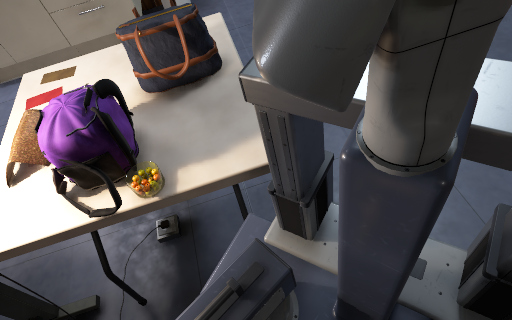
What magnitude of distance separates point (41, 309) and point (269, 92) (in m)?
1.47

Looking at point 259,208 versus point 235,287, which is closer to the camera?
point 235,287

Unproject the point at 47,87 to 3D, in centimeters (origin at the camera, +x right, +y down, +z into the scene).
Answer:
(-80.7, -28.1, 130.7)

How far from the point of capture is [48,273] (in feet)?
5.39

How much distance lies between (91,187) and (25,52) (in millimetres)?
2405

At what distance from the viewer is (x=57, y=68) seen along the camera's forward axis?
1383 millimetres

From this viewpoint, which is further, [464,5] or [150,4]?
[150,4]

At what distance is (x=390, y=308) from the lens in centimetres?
44.8

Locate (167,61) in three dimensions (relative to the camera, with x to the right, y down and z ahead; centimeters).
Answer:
(-27.9, -31.0, 106.5)

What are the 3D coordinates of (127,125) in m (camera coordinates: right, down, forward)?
(-0.355, -0.095, 0.933)

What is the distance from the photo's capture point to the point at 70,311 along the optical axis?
1.45m

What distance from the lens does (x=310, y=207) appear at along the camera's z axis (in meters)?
0.61

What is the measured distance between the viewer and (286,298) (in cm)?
59.9

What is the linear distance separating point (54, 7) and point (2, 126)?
0.95 metres

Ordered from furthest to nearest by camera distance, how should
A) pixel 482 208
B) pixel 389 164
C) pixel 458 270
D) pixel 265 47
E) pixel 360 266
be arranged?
pixel 482 208 → pixel 458 270 → pixel 360 266 → pixel 389 164 → pixel 265 47

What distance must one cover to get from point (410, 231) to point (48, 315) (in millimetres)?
1620

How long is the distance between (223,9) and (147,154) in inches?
92.75

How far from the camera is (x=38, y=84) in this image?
4.373 feet

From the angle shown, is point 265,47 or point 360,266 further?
point 360,266

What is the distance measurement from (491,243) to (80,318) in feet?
5.21

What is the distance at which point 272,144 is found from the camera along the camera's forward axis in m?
0.50

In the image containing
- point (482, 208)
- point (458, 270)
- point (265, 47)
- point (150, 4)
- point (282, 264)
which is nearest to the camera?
point (265, 47)

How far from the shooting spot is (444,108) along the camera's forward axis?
201 mm
